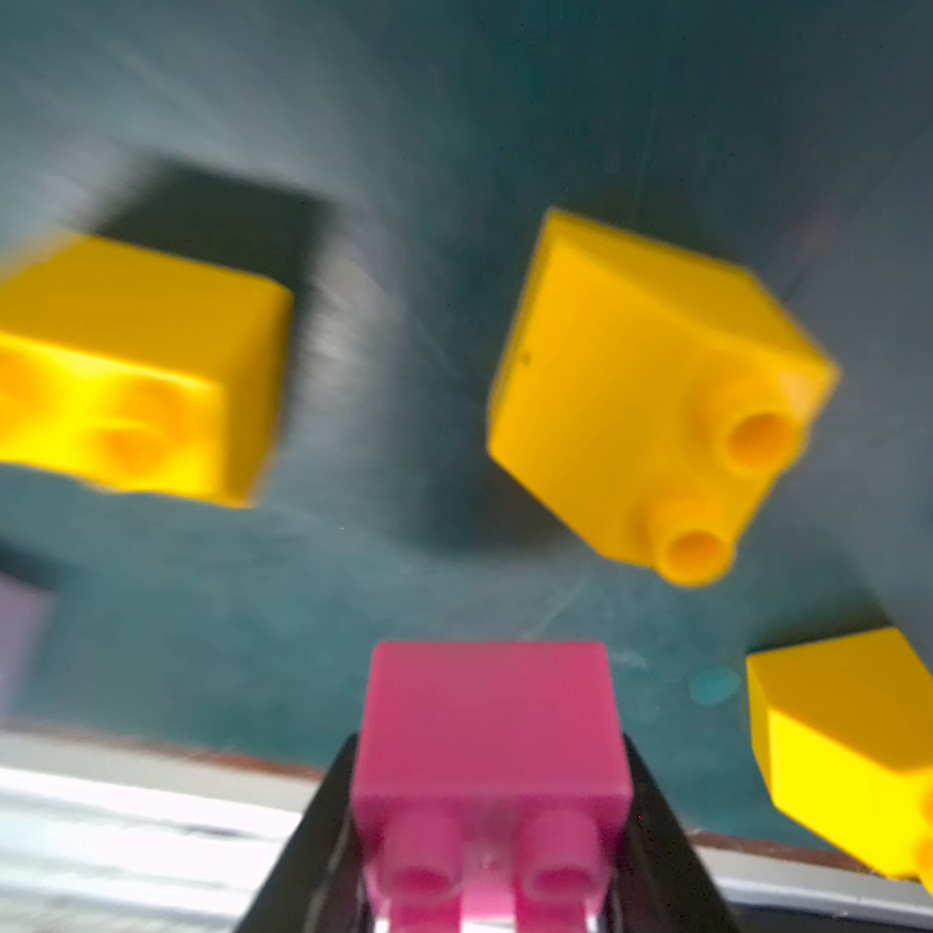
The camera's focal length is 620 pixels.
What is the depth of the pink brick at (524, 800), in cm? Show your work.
Physical size ≈ 3.3 cm
Edge pixels: (352, 800), (629, 800)
Apparent size = 629 - 352 = 277 px
Distance = focal length · physical size / apparent size = 620 · 3.3 / 277 = 7.4 cm
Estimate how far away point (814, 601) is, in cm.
12.6
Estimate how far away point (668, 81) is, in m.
0.08
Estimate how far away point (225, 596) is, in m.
0.13
